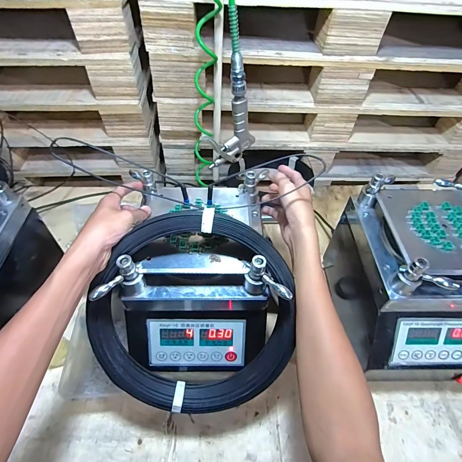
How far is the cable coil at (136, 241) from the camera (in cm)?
42.5
